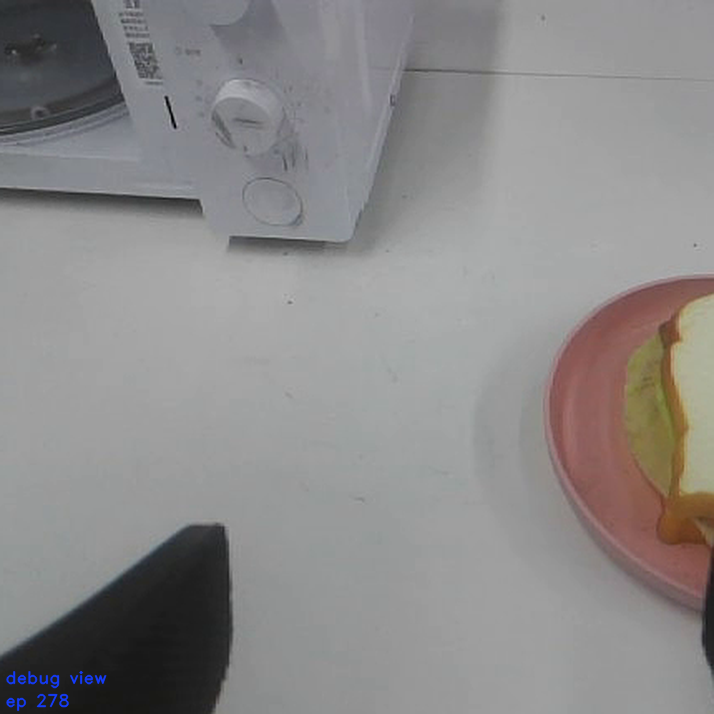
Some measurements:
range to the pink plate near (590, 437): 43.5 centimeters
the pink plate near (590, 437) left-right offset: 7.1 centimeters right
